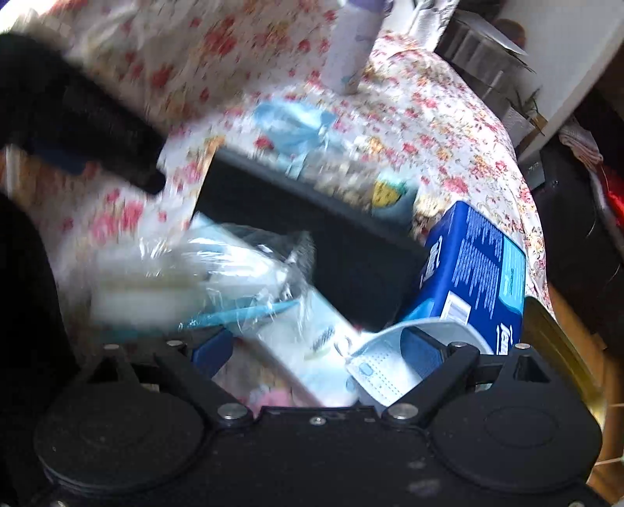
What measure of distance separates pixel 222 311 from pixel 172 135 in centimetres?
22.1

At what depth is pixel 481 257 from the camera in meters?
0.201

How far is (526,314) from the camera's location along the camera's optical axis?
0.863 ft

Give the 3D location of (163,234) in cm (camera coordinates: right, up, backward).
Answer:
(-12.2, 1.8, -20.5)

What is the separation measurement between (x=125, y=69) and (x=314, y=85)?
0.941ft

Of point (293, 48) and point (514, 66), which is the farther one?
point (514, 66)

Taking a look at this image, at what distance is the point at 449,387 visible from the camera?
0.065m

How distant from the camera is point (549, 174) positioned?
0.766 m

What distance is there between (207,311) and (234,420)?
3.99 inches

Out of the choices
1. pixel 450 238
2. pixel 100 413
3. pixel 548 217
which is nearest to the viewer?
pixel 100 413

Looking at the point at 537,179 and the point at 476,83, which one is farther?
the point at 537,179

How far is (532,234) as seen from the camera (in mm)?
390

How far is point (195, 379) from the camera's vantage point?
0.066 m

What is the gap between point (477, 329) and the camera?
0.167m

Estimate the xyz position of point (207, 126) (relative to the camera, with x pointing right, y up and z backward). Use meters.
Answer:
(-0.123, 0.144, -0.281)

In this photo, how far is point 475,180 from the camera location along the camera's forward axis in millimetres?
373

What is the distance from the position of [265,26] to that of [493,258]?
15.34 inches

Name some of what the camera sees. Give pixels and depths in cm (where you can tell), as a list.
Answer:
- white mask [386, 374]
- plastic-wrapped pack [218, 273]: 15.1 cm
